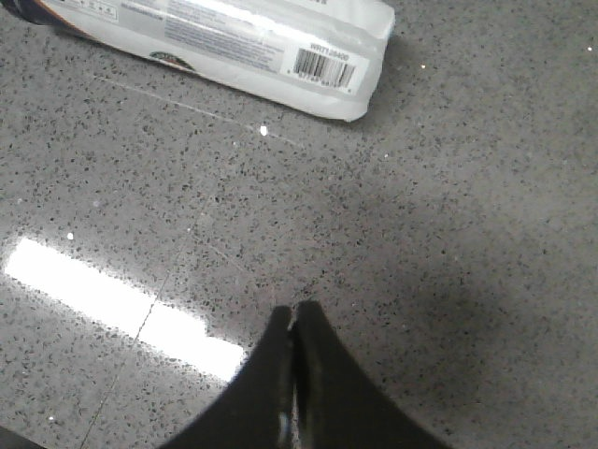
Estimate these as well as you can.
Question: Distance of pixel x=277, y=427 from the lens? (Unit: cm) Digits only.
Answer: 6.5

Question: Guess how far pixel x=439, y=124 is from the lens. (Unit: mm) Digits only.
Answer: 315

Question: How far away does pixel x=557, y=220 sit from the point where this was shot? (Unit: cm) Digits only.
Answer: 31.0

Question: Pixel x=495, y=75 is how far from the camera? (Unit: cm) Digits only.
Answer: 32.3

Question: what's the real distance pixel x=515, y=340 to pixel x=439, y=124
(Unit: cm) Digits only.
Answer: 14.9

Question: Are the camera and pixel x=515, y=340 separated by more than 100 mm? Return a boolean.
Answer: true

